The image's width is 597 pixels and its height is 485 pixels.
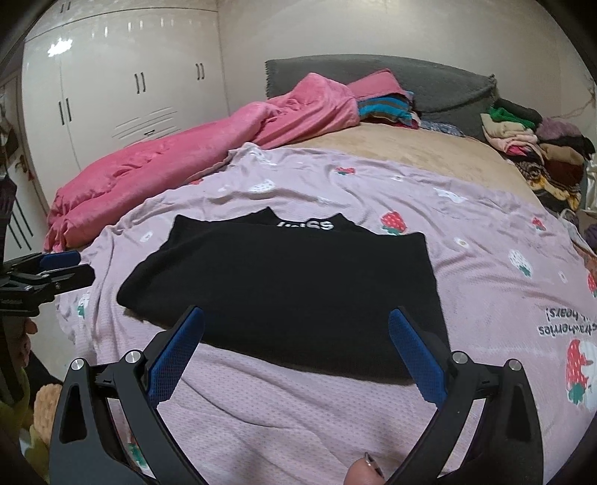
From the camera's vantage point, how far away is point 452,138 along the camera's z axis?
1121 mm

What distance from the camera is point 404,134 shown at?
1.110 meters

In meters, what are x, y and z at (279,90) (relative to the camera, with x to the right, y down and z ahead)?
(-0.165, -1.513, 1.855)

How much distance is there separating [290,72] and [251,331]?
230.1 cm

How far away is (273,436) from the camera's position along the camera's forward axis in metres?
0.146

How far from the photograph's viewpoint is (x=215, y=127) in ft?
2.448

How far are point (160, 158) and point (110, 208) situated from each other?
277 millimetres

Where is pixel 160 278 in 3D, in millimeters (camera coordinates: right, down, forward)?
(-194, 47, 284)

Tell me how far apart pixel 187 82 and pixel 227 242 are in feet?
8.253

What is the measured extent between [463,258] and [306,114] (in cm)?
98.3

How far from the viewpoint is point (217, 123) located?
787 millimetres

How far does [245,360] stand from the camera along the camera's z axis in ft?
0.681

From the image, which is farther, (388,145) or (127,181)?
(388,145)

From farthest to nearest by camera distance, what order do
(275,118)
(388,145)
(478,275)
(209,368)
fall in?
(275,118) > (388,145) > (478,275) > (209,368)

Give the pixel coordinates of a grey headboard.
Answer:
(410, 82)

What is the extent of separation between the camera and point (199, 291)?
26.4cm

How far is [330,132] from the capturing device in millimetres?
1112

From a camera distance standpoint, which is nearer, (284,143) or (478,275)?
(478,275)
